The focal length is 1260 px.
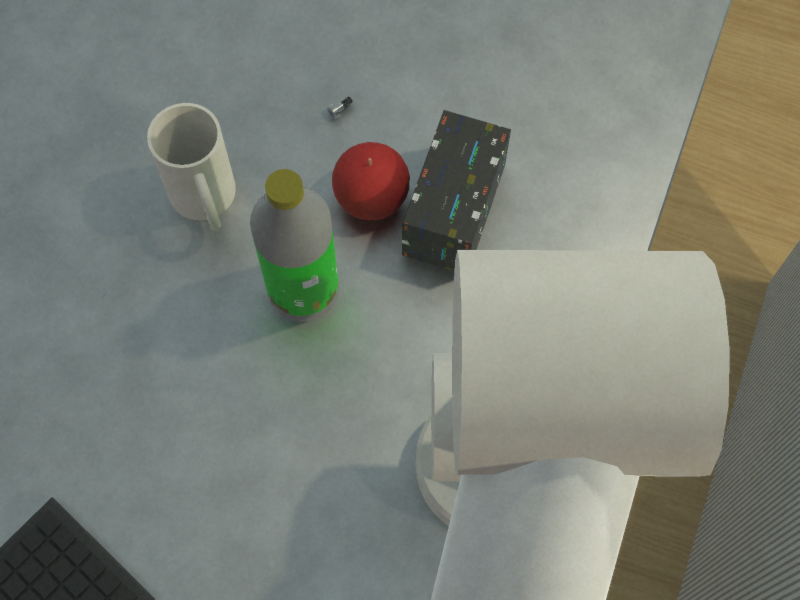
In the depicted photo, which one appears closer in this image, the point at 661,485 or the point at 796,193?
the point at 661,485

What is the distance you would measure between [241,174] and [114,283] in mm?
164

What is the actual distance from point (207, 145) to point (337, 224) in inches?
5.77

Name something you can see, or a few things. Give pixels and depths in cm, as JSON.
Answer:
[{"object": "box", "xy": [454, 189], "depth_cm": 116.1}, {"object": "mug", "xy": [190, 144], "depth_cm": 121.8}]

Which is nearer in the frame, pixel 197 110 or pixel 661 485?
pixel 197 110

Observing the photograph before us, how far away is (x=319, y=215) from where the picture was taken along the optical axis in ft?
3.44

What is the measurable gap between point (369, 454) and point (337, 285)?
0.16 metres

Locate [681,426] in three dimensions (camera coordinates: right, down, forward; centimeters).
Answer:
(11.7, 5.2, 52.3)

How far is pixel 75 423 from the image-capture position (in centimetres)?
115.6

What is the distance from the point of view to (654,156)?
125.7cm

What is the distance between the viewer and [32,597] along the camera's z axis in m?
1.08

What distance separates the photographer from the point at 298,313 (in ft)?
3.85

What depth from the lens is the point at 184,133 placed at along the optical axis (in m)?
1.20

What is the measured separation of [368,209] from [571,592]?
0.68 meters

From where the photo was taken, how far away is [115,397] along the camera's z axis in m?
1.17

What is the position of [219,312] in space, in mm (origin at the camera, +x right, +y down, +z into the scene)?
(-171, 12, 1195)

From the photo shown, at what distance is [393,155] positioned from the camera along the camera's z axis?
3.899 feet

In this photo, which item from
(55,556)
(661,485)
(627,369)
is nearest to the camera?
(627,369)
